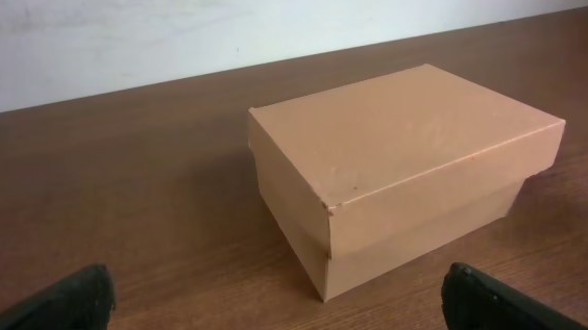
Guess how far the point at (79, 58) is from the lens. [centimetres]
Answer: The point at (79, 58) sits about 51.6 cm away.
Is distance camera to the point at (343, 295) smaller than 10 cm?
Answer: No
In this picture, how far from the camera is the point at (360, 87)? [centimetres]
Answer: The depth is 30.8 cm.
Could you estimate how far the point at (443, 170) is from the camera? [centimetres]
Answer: It's 21.6 cm away.
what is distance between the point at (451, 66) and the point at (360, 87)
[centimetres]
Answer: Around 35.8 cm.
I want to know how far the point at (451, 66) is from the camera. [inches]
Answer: Roughly 22.9 in from the viewpoint.
